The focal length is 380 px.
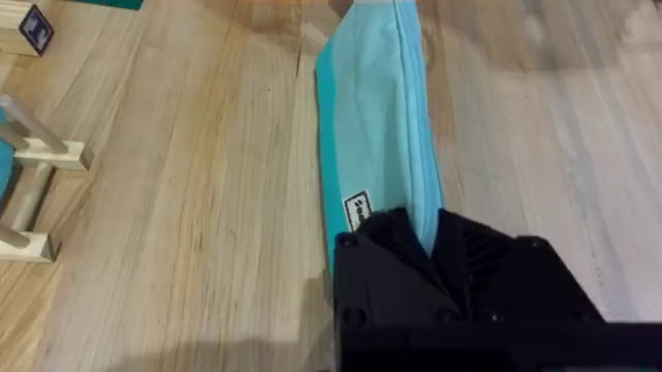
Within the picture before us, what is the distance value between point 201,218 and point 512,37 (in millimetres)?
337

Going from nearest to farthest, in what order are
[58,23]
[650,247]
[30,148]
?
1. [30,148]
2. [650,247]
3. [58,23]

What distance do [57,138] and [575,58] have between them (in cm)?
44.7

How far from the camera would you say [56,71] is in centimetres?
30.5

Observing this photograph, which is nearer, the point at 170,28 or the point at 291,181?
the point at 291,181

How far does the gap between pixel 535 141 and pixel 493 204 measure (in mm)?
77

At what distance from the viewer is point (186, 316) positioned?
23.5 centimetres

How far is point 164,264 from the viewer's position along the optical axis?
0.813 feet

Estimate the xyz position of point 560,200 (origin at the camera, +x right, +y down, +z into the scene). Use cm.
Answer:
(18.2, 0.9, 29.6)

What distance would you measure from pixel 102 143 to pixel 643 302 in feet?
1.339

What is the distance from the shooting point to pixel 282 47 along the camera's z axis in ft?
1.109

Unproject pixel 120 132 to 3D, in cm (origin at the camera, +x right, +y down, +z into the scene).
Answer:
(-15.8, -4.3, 28.6)

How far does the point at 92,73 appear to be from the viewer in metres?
0.307

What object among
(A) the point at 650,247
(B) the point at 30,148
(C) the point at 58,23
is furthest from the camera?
(C) the point at 58,23

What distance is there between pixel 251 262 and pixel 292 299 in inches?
1.43

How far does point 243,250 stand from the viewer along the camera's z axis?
256mm

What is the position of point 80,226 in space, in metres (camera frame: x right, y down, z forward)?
(-0.167, 0.025, 0.253)

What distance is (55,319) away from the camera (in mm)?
228

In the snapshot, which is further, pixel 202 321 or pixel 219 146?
pixel 219 146

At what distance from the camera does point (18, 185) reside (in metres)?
0.258

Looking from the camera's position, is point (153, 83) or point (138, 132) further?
point (153, 83)

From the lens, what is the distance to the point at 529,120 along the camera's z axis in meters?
0.328

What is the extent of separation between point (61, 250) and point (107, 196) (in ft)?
0.143
